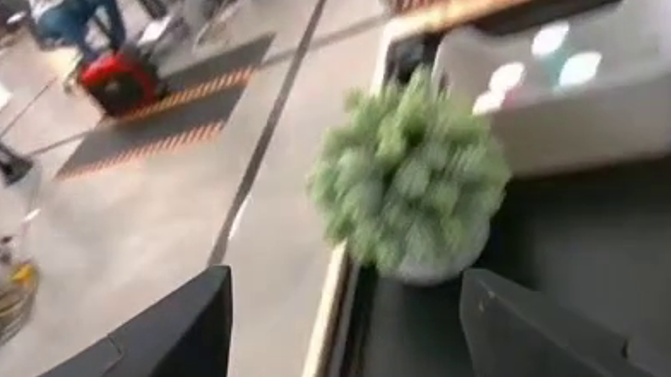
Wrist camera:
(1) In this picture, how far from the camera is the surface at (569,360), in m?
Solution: about 0.072 m
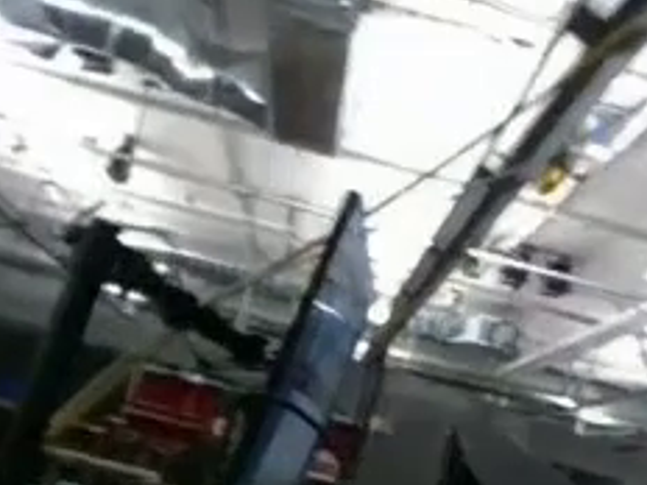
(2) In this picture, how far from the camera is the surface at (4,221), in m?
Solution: about 4.651 m
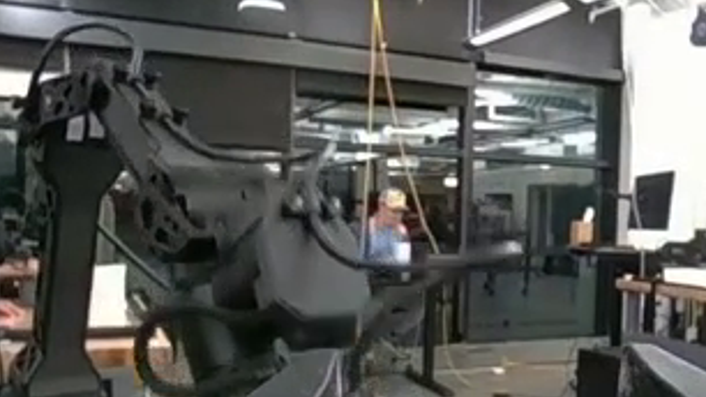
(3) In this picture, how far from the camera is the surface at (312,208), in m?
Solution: about 0.391 m
